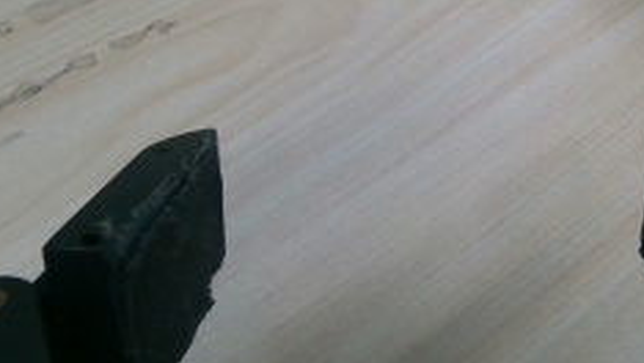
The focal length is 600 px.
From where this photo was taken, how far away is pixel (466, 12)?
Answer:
From the viewpoint of this photo, pixel (466, 12) is 6.8 in away.
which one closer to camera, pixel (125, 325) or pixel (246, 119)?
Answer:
In the comparison between pixel (125, 325) and pixel (246, 119), the closer to the camera is pixel (125, 325).
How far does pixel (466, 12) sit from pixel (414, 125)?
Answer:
Pixel (414, 125) and pixel (466, 12) sit about 1.7 in from each other.
